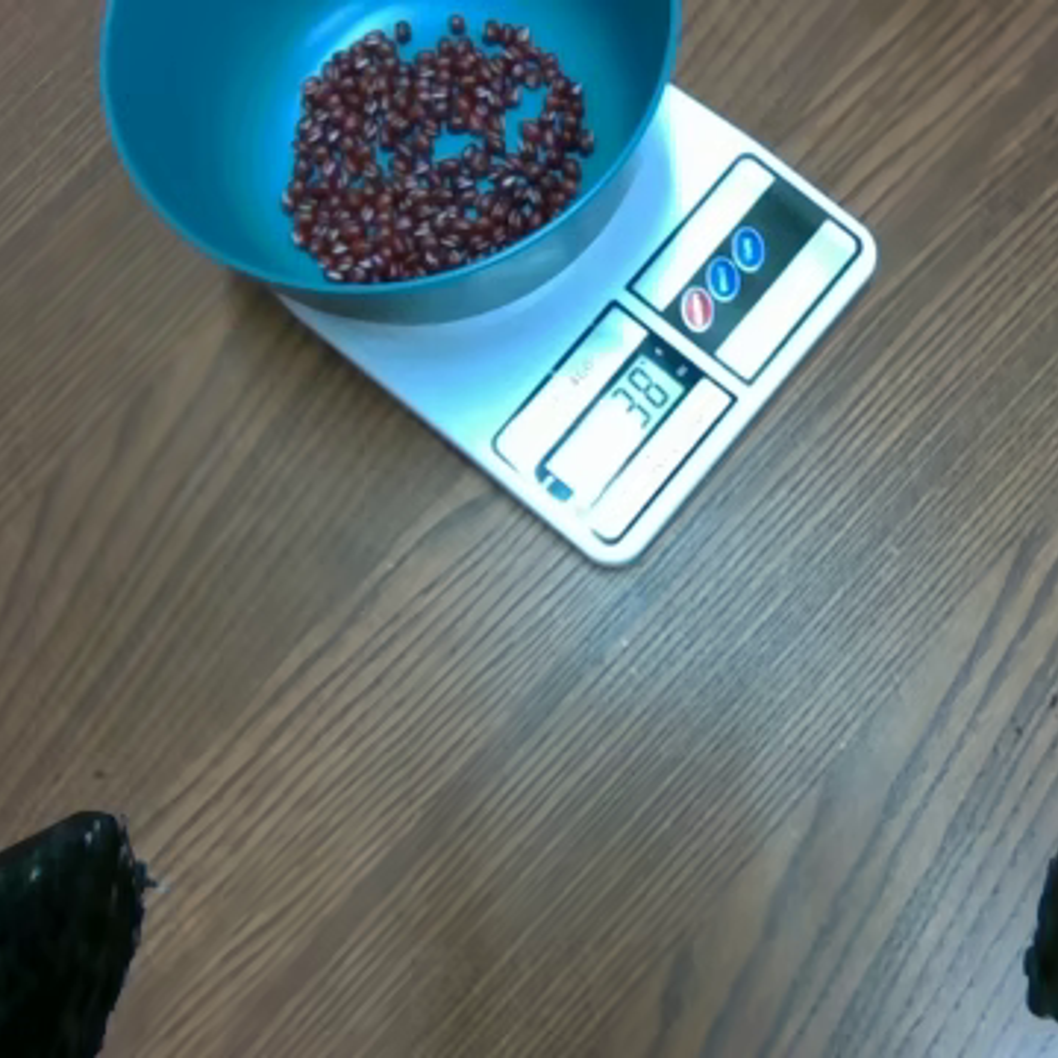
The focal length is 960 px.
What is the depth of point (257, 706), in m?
0.334
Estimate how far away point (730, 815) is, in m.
0.316
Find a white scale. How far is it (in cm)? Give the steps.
Location: (595, 392)
Edge pixels: (453, 442), (720, 118)
Span in the image = √((720 - 453)² + (442 - 118)²) = 420 px
Actual span ≈ 15.1 cm
Depth = focal length × actual span / span in the image = 960 × 15.1 / 420 = 34.5 cm
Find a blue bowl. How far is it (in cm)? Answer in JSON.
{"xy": [210, 60], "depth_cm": 30.8}
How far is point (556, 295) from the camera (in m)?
0.332
